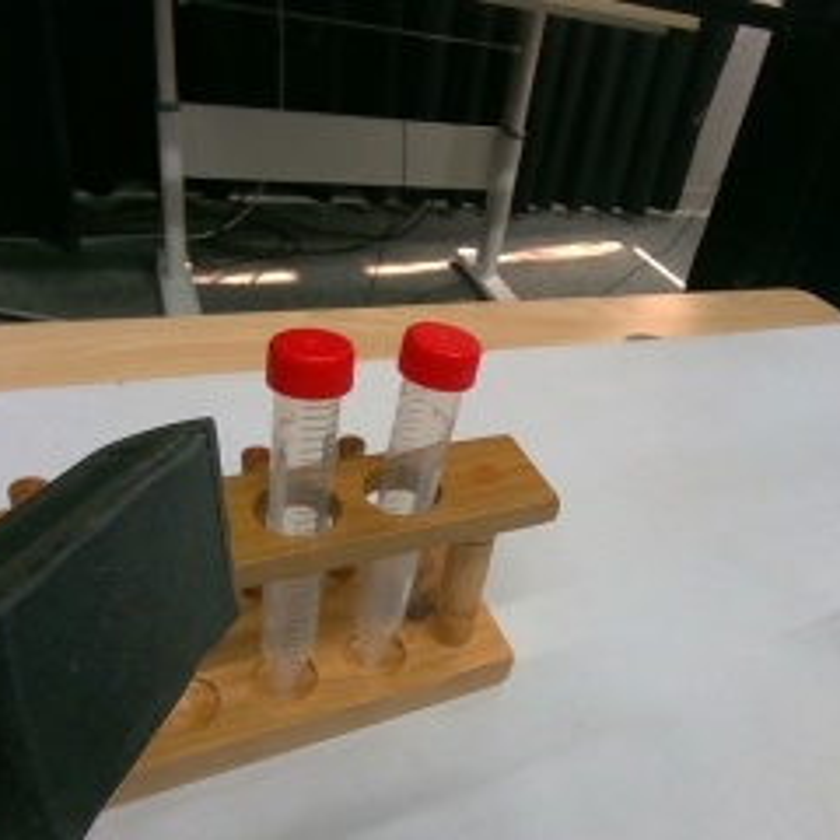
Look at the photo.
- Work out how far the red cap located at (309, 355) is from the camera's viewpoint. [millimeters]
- The depth is 181mm.
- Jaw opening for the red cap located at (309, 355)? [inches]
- 0.8in wide.
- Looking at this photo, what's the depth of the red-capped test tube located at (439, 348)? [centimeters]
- The red-capped test tube located at (439, 348) sits about 19.5cm away.
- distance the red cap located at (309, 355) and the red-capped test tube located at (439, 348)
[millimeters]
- ~33mm
